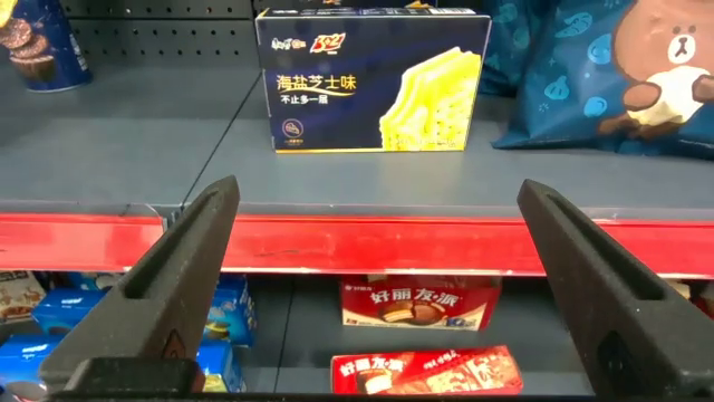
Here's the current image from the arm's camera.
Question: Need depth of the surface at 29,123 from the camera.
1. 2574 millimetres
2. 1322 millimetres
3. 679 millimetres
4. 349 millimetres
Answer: 4

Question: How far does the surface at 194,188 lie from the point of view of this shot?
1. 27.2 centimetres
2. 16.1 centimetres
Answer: 1

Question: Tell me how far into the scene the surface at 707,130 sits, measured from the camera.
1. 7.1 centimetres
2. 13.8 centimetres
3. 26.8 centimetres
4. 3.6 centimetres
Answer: 3

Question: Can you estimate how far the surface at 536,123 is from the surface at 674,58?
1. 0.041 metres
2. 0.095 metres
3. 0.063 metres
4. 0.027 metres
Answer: 2

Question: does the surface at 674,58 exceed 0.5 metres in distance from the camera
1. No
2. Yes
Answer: 1

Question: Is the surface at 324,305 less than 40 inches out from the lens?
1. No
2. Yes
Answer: 2

